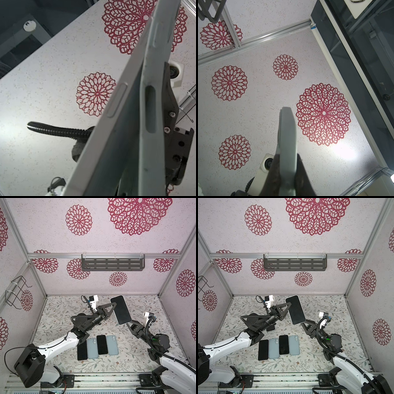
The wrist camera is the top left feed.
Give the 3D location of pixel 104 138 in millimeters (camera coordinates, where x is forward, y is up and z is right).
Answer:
(91, -16, 4)

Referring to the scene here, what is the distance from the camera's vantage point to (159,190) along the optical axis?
0.073 meters

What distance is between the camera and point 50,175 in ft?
2.727

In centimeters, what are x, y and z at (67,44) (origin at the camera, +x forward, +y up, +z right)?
(92.4, 21.2, -11.5)

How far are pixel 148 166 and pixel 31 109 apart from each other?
0.862m

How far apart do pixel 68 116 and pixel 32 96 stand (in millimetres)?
162

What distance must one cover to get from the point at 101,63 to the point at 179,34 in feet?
1.199

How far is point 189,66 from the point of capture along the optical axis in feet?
2.575

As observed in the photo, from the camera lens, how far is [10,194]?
851mm

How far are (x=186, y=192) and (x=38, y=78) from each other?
723 millimetres

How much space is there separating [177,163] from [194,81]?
0.690 metres

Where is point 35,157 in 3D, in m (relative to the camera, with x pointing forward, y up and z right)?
(0.857, -0.207, -0.213)

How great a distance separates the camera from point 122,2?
911 millimetres

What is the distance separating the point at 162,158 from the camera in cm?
7.7

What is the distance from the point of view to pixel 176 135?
21.1 cm

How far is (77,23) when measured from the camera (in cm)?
93.4

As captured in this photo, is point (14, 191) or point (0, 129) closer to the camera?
point (14, 191)

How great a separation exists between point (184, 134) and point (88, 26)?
0.793 m

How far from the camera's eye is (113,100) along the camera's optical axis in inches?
3.89
